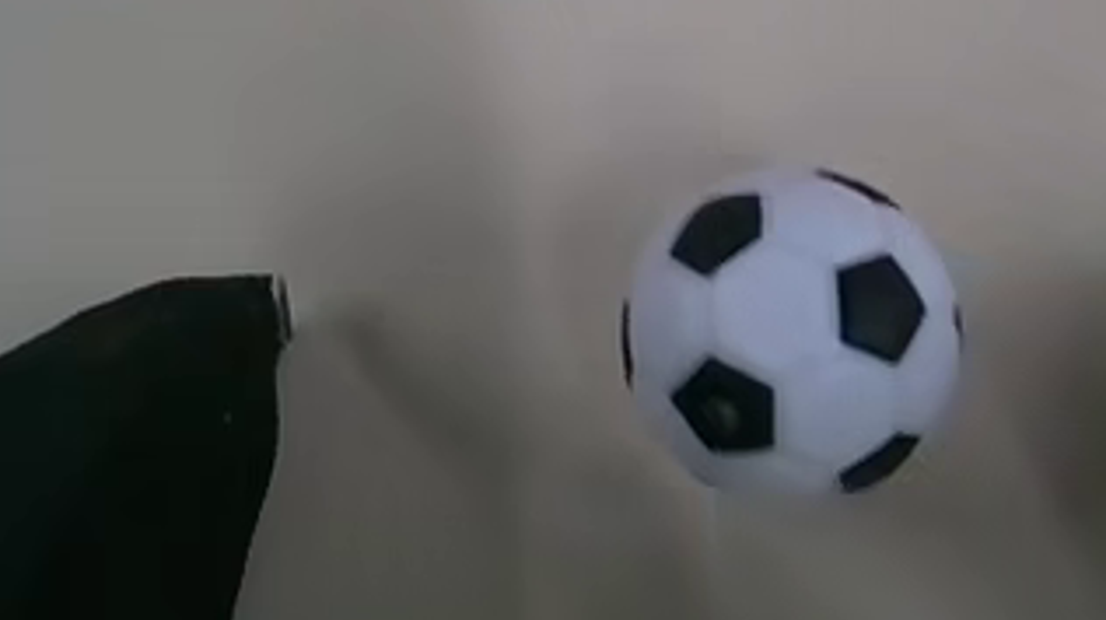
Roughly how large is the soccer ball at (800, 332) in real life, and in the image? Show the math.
Real span ≈ 2.0 cm
Edge pixels: (624, 332), (960, 332)
Apparent span = 960 − 624 = 336 px
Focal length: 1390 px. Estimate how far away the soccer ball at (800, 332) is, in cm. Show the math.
Distance from the camera = focal length × real span / apparent span = 1390 × 2.0 / 336 = 8.3 cm
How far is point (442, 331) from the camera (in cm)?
10.4
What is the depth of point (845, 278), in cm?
7.8
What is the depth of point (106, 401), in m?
0.073
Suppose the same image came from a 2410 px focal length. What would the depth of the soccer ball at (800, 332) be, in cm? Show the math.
Distance from the camera = focal length × real span / apparent span = 2410 × 2.0 / 336 = 14.3 cm
